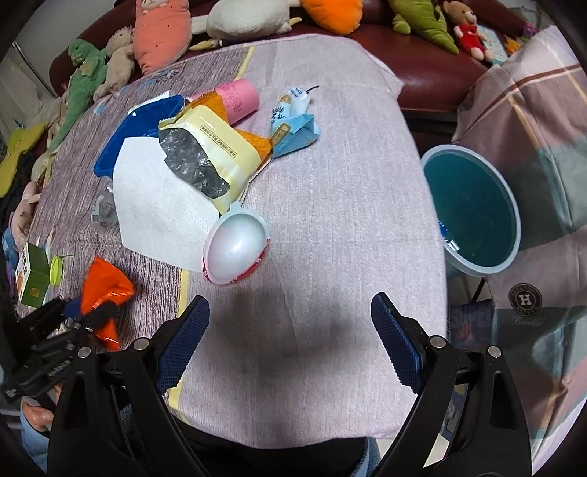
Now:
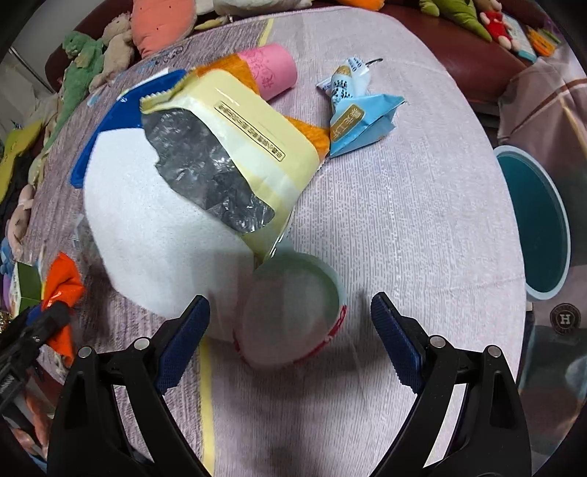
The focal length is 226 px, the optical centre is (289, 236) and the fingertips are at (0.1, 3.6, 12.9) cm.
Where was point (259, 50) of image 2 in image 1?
[232, 85]
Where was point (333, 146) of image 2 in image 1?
[273, 150]
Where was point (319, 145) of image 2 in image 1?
[263, 150]
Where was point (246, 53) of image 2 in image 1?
[223, 86]
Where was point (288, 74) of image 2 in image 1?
[252, 102]
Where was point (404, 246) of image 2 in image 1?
[317, 211]
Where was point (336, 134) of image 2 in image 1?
[275, 142]
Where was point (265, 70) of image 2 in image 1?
[236, 100]
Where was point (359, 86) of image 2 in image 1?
[299, 107]
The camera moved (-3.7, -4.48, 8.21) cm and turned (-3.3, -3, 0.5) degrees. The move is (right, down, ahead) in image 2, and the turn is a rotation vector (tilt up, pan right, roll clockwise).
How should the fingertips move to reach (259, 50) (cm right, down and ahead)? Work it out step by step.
Match in image 1: (232, 85)
Lens distortion: too large to triangulate
Depth: about 15.0 cm
Right of the camera: about -2.7 cm
Down from the camera: about -16.6 cm
From the fingertips = (right, down, depth) - fingertips = (-2.7, -16.6, 15.0) - (0.1, 3.6, 12.9) = (-2.8, -20.2, 2.1) cm
Between the fingers? no
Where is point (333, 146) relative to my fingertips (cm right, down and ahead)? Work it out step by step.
Match in image 1: (273, 150)
Lens distortion: too large to triangulate
Depth: about 14.9 cm
Right of the camera: about 3.1 cm
Down from the camera: about -6.3 cm
From the fingertips = (right, down, depth) - fingertips = (3.1, -6.3, 14.9) - (0.1, 3.6, 12.9) = (3.0, -9.9, 2.0) cm
Between the fingers? no
